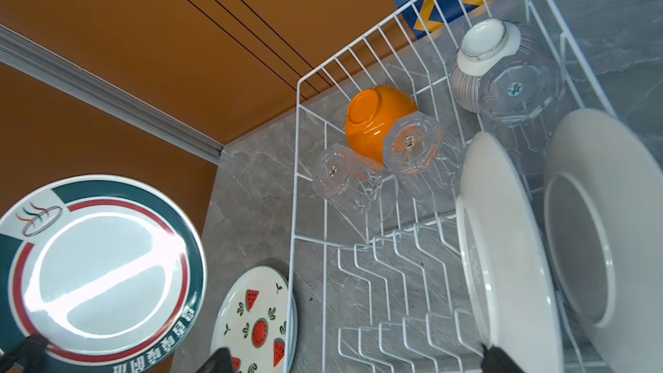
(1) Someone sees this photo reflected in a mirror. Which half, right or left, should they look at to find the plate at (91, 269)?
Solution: right
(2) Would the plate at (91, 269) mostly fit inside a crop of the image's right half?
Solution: no
